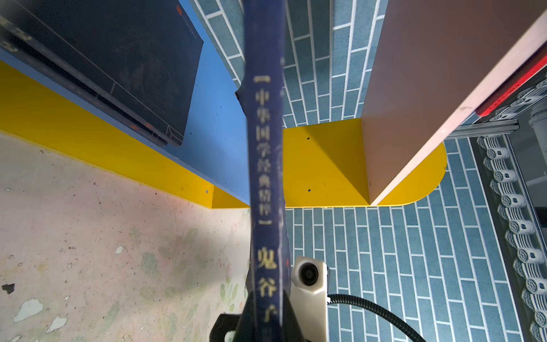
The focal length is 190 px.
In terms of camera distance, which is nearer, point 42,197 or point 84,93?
point 84,93

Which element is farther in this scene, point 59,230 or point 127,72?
point 59,230

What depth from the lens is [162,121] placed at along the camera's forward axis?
169 mm

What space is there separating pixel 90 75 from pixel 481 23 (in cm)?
23.3

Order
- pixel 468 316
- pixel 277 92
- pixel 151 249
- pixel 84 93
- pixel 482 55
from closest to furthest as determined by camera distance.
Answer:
pixel 277 92 < pixel 482 55 < pixel 84 93 < pixel 151 249 < pixel 468 316

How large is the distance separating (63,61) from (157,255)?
12.96 inches

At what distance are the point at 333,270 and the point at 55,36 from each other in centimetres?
82.4

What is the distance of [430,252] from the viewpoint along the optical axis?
25.58 inches

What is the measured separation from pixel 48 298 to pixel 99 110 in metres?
0.23

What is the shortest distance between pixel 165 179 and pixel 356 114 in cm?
60.8

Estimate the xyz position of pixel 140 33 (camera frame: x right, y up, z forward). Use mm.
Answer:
(-98, 108, 148)

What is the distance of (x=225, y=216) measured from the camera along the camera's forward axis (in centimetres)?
61.0

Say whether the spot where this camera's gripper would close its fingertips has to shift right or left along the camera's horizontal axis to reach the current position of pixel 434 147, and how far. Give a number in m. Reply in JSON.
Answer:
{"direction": "right", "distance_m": 0.154}

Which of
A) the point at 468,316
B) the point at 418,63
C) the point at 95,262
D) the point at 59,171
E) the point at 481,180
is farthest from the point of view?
the point at 481,180

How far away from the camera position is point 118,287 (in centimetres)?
29.3

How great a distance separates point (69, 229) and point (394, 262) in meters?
0.85

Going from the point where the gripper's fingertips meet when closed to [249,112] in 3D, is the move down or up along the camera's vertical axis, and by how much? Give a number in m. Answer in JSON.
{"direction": "up", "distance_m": 0.067}

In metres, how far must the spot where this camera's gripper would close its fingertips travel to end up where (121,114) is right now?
0.17

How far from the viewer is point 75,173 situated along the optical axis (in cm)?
24.7

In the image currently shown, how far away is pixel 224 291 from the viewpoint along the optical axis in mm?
590

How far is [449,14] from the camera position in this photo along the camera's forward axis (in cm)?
13.6

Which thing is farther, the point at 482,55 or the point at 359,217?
the point at 359,217

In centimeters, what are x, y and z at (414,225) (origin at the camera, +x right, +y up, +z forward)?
(52.6, -13.9, 68.3)

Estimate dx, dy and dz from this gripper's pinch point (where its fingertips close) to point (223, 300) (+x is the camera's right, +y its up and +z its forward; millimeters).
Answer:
(-132, -280, 484)

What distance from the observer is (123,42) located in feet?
0.45

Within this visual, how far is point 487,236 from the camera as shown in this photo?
61.3cm

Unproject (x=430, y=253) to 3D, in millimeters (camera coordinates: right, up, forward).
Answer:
(554, -223, 649)
